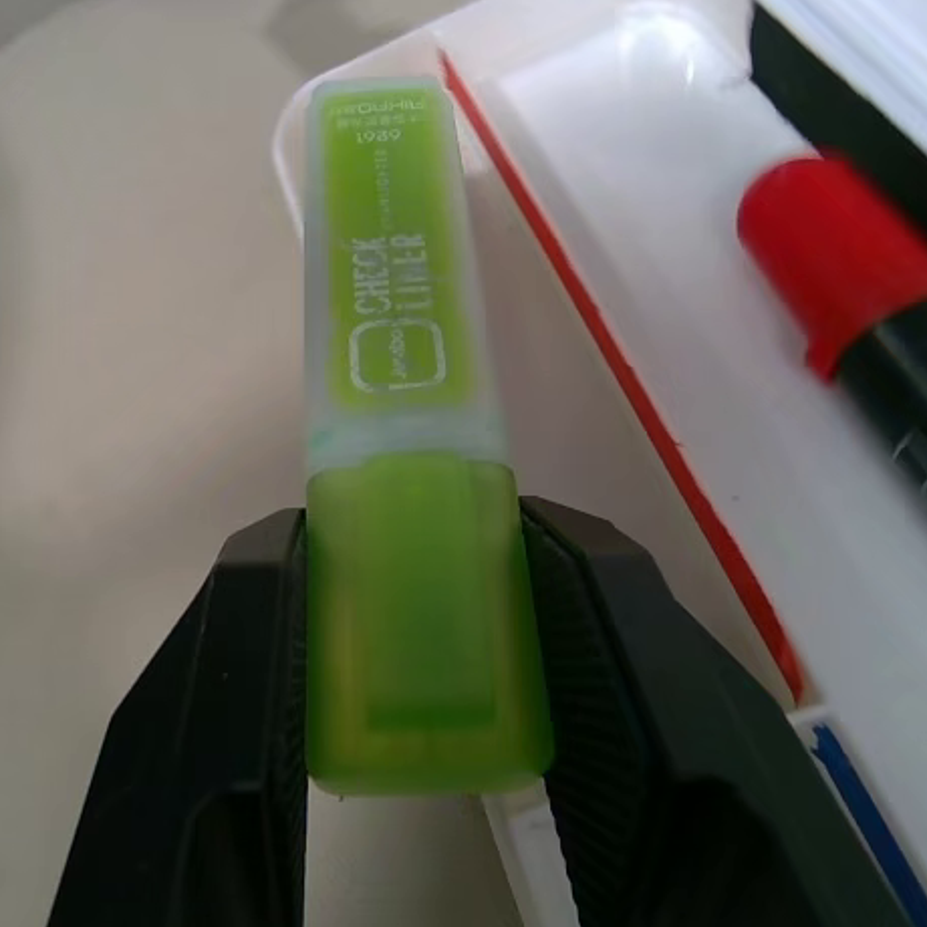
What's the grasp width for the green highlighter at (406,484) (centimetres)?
The real-world width of the green highlighter at (406,484) is close to 2.3 cm.
